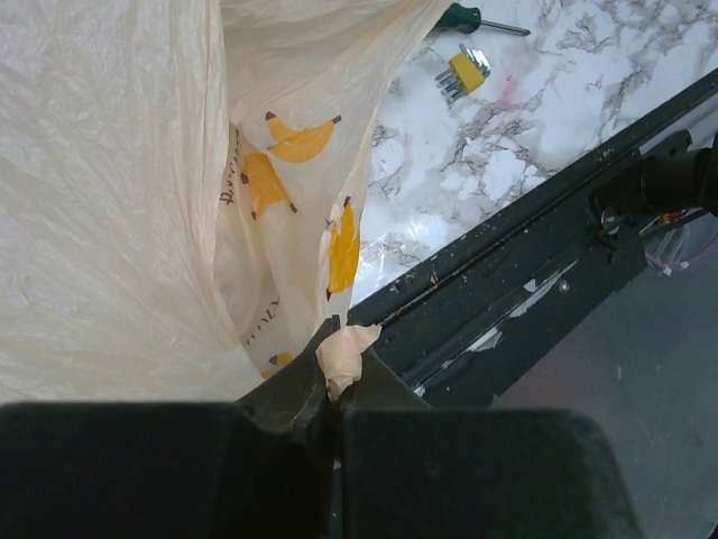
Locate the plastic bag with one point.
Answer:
(113, 202)

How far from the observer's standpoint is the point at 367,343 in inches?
4.82

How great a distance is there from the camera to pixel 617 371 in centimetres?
49.5

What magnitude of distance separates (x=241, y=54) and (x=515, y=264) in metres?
0.305

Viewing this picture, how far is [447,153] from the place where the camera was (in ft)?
1.288

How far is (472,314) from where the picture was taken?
408 millimetres

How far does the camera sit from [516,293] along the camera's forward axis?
0.430 meters

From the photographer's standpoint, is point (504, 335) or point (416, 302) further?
point (504, 335)

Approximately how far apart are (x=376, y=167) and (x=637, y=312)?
36.9cm

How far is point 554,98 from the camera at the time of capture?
45.0cm

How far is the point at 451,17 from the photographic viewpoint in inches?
14.53

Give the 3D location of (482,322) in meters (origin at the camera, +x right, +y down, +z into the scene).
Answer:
(0.113, 0.045, 0.412)

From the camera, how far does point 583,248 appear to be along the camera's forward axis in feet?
1.537

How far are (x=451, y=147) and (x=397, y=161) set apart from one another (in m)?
0.059

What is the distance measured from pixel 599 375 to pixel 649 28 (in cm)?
41.3

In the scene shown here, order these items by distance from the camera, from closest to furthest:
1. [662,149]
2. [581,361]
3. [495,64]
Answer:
[495,64]
[581,361]
[662,149]

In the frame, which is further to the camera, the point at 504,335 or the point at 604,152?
the point at 604,152

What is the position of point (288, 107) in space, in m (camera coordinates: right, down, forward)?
(-0.044, -0.101, 0.263)
